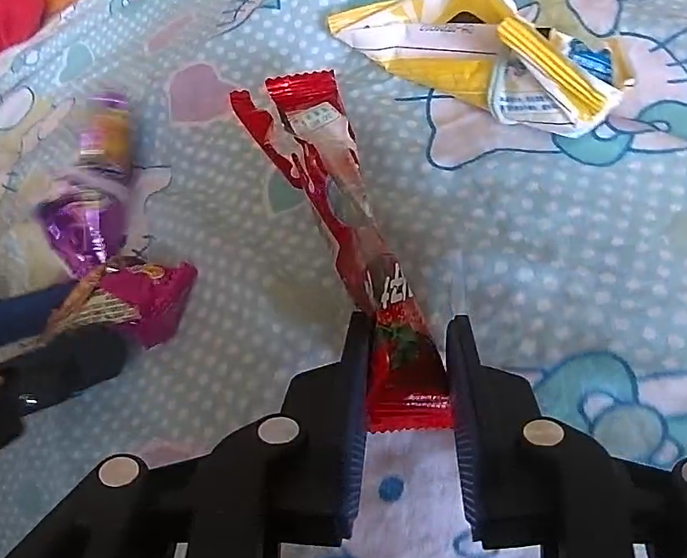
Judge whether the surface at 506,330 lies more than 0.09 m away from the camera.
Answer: yes
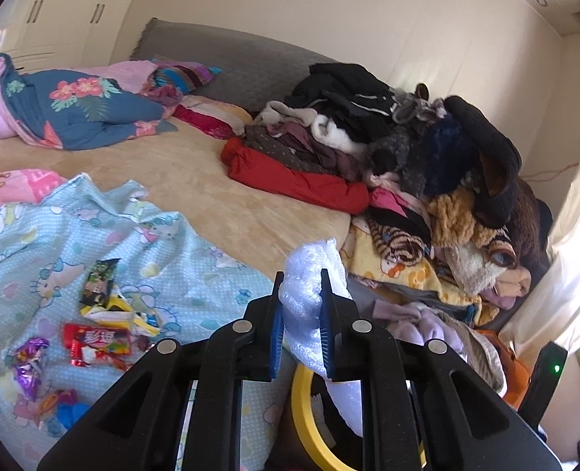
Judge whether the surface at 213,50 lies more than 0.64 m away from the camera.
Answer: yes
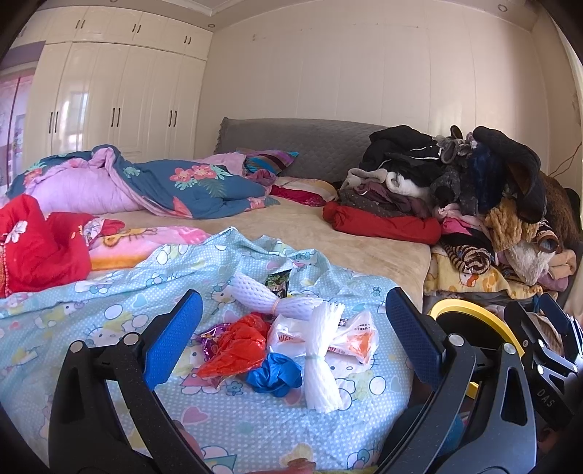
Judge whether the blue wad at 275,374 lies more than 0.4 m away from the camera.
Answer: no
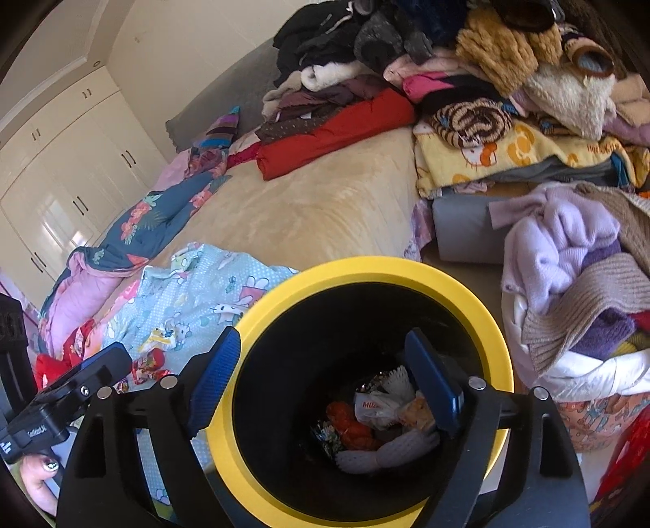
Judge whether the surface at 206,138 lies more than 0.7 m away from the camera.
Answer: yes
